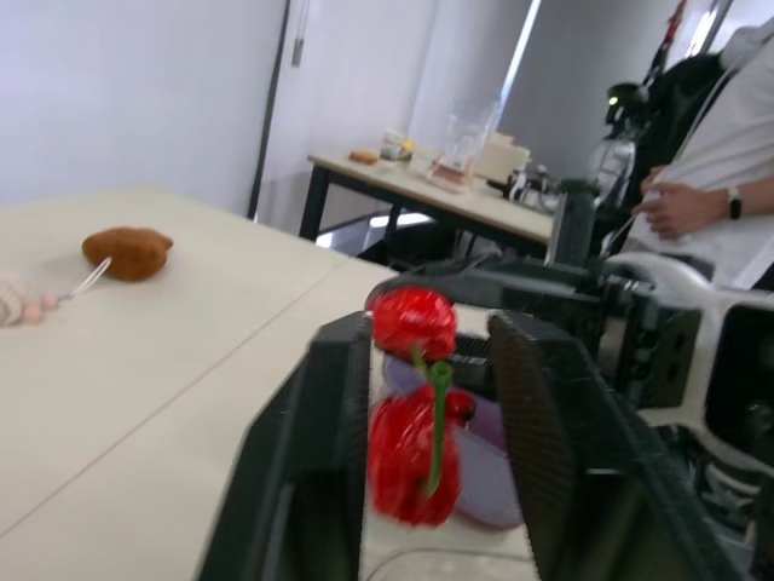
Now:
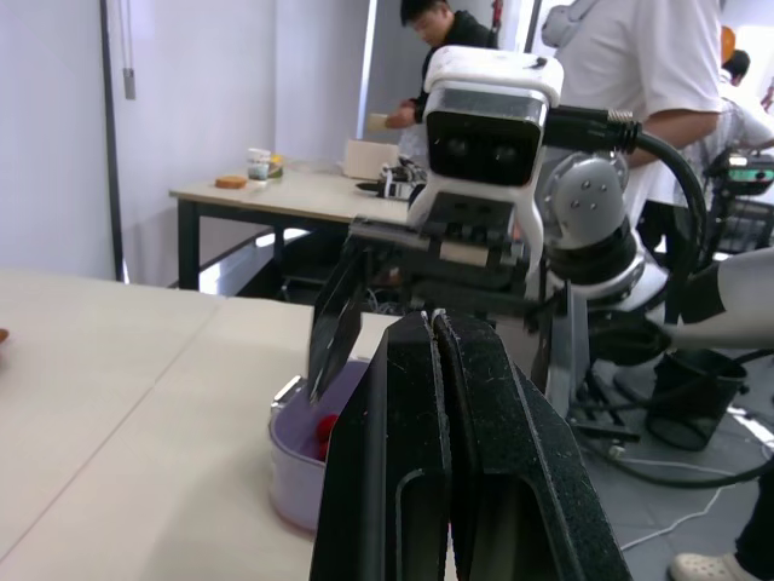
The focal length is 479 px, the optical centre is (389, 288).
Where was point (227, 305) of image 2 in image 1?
[349, 264]
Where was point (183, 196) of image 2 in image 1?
[319, 162]
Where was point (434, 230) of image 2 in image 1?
moved
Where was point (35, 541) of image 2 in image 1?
[178, 408]
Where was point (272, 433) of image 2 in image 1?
[385, 372]
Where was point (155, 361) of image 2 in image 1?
[282, 295]
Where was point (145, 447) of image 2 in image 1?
[267, 361]
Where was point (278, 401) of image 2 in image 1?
hidden
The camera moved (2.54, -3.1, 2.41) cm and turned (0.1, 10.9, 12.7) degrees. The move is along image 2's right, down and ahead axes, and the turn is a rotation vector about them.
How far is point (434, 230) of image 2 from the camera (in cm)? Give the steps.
In image 1: it moved, so can't triangulate
Estimated depth ~ 18.3 cm
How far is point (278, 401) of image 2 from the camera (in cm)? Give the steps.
In image 1: hidden, so can't triangulate
Estimated depth ~ 34.6 cm
